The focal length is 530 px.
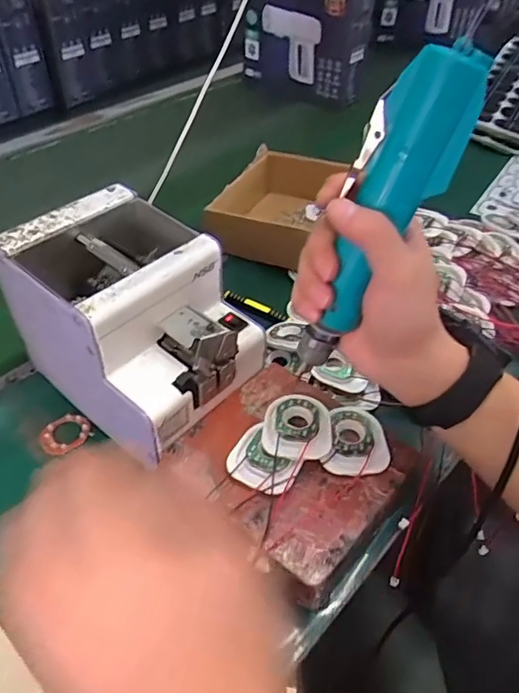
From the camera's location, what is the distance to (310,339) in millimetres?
341

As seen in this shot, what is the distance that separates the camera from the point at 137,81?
3.343ft

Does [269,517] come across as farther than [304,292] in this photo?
Yes

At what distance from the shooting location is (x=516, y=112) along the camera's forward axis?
945 millimetres

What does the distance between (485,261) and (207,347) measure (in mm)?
363

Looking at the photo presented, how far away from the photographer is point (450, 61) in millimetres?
244

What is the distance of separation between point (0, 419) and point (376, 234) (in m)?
0.348

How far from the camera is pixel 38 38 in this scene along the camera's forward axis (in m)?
0.821

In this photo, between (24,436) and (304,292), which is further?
(24,436)

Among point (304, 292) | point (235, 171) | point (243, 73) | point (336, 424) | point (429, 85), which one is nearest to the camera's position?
point (429, 85)

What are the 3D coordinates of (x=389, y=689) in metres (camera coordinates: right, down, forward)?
(0.225, 0.595, 0.926)

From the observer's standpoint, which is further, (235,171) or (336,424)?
(235,171)

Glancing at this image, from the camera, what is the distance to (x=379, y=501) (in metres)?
0.362

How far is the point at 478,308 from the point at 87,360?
1.240 feet

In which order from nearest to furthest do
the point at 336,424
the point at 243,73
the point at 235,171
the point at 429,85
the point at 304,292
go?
the point at 429,85 < the point at 304,292 < the point at 336,424 < the point at 235,171 < the point at 243,73

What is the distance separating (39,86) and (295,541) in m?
0.842

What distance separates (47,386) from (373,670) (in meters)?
0.801

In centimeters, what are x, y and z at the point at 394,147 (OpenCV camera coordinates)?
(7.0, -10.3, 27.6)

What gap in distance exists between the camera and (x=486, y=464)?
0.361 m

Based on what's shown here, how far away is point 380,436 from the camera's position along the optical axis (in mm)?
397

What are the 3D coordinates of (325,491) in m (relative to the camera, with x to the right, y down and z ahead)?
(0.046, 0.100, 0.367)

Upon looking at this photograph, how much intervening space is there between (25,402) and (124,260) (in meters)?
0.156

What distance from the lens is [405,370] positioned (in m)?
0.319
